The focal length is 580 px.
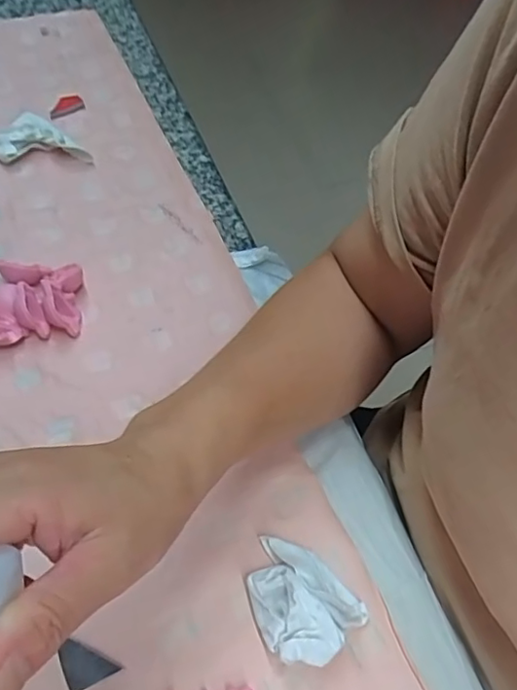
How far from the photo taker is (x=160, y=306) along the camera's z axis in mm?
430

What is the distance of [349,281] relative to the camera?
0.350 m

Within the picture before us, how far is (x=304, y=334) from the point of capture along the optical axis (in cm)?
32.4

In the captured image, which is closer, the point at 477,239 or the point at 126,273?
the point at 477,239

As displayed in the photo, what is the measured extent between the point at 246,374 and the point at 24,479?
0.133m

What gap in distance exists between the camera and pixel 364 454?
1.204 feet

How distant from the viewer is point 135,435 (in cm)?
25.2

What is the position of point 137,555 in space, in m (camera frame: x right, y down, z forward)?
(-0.043, 0.076, 0.206)

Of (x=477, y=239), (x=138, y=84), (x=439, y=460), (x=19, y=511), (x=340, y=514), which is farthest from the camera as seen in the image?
(x=138, y=84)

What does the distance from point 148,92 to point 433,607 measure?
0.544 metres

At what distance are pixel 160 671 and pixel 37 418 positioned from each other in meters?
0.172

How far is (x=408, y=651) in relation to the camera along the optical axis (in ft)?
0.950

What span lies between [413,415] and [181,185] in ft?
0.982

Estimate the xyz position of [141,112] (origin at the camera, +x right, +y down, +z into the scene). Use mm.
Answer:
(-113, -223, 589)

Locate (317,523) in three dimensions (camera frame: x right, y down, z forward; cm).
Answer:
(3.5, 10.5, 33.0)

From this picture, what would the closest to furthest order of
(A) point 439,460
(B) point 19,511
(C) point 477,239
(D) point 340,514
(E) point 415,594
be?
(B) point 19,511 < (C) point 477,239 < (A) point 439,460 < (E) point 415,594 < (D) point 340,514

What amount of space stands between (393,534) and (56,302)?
0.273 metres

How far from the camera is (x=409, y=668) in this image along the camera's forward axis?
284mm

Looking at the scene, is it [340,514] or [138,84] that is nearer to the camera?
[340,514]

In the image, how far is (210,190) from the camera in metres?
0.518

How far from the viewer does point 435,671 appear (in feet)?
0.931

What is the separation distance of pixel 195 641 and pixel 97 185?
15.27 inches

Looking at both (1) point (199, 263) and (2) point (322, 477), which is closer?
(2) point (322, 477)
